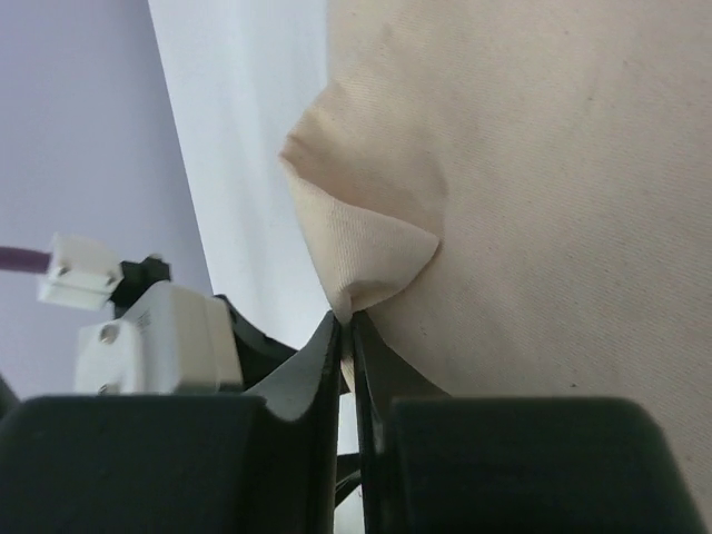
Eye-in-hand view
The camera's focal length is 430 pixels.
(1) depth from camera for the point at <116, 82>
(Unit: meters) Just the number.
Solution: 0.490
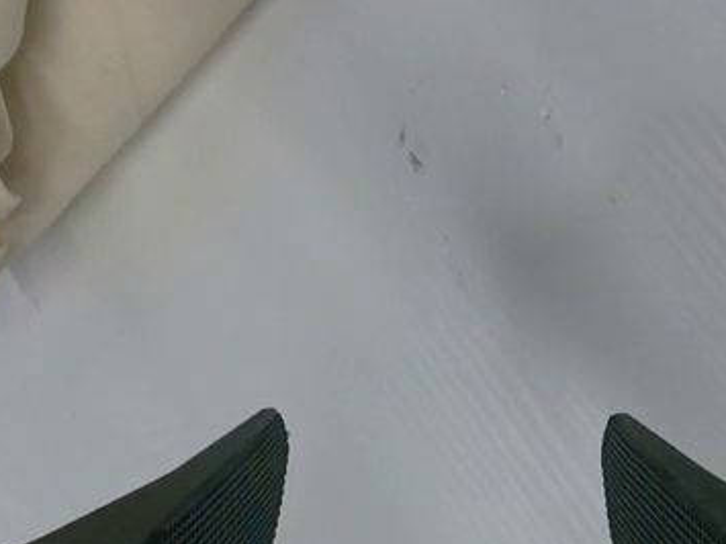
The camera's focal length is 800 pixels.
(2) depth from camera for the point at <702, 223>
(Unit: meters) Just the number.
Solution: 0.207
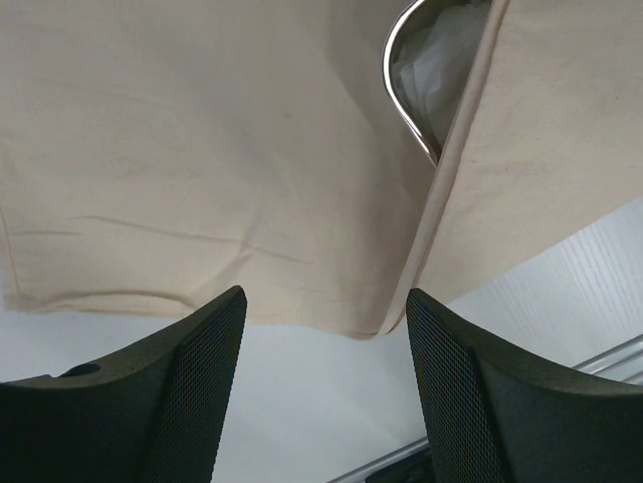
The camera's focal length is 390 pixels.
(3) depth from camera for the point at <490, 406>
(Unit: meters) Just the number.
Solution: 0.074
